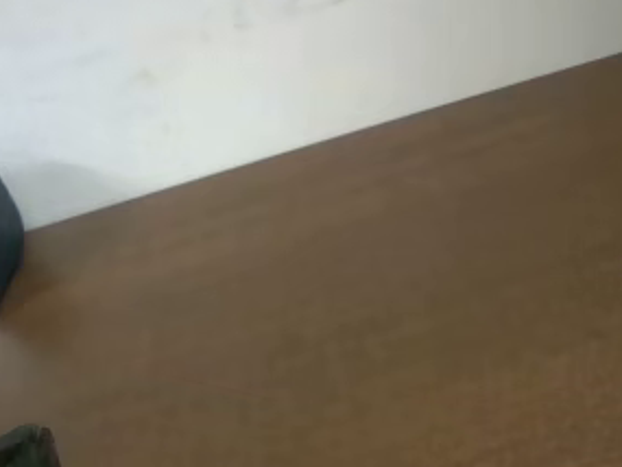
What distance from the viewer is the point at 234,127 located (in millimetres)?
617

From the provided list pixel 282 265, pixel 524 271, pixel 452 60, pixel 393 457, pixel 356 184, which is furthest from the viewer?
pixel 452 60

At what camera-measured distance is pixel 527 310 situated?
14.20 inches

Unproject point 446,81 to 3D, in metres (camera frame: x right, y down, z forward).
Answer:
(0.119, -0.133, 0.606)

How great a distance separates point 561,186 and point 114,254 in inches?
13.18

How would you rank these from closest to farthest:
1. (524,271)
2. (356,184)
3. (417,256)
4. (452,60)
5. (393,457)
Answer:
(393,457)
(524,271)
(417,256)
(356,184)
(452,60)

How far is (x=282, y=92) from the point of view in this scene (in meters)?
0.603

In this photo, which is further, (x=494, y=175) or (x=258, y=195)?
(x=258, y=195)

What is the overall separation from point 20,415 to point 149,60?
29.1cm

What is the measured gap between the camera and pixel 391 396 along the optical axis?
341 millimetres

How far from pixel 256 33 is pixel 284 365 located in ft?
0.988

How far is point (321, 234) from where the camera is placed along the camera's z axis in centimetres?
49.3

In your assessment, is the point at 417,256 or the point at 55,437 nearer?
the point at 55,437

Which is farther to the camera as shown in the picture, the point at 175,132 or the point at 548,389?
the point at 175,132

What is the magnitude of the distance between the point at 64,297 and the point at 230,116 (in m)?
0.198

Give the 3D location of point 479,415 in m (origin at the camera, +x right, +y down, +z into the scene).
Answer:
(0.076, 0.081, 0.313)

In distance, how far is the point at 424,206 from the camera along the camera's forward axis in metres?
0.483

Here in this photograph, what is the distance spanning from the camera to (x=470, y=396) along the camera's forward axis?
0.324 meters

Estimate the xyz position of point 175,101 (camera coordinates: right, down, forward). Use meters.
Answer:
(-0.110, -0.110, 0.602)

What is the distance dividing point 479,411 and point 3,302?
379mm

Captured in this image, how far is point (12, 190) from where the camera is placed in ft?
2.075

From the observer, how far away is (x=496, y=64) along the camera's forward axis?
60.0 centimetres

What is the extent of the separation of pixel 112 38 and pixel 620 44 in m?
0.431
